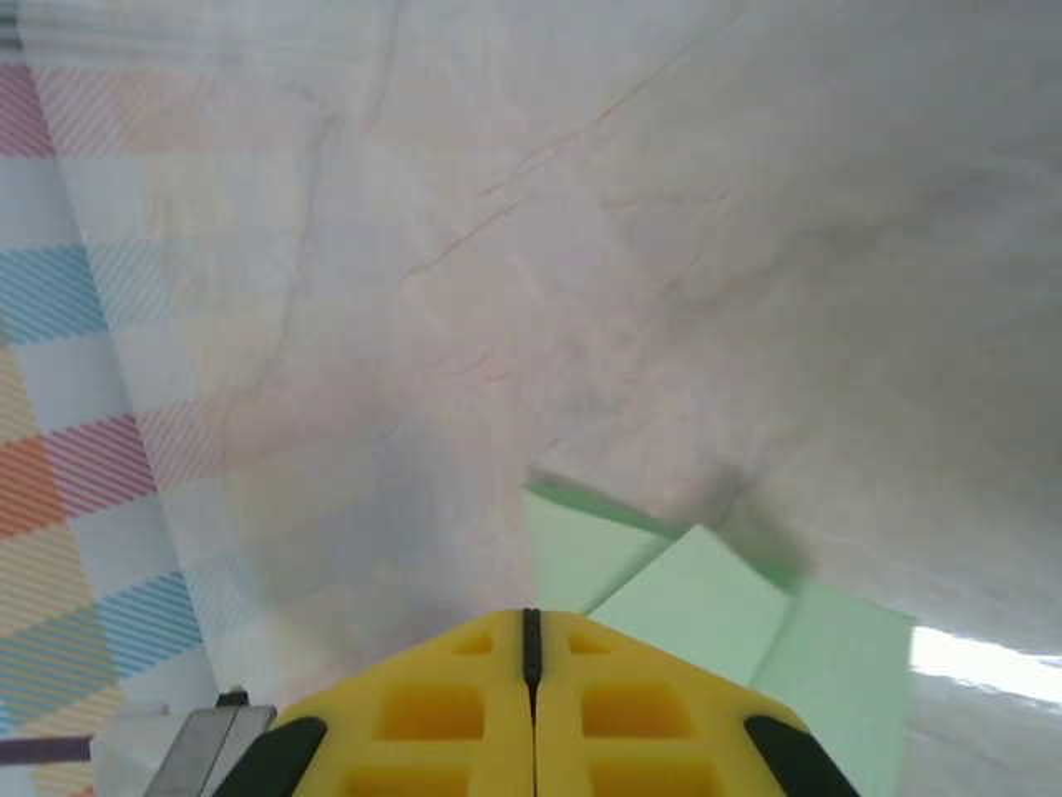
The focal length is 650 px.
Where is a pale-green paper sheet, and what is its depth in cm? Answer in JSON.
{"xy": [808, 646], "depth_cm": 12.1}
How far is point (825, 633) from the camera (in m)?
0.118
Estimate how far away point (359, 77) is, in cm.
18.5
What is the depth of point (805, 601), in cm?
11.9
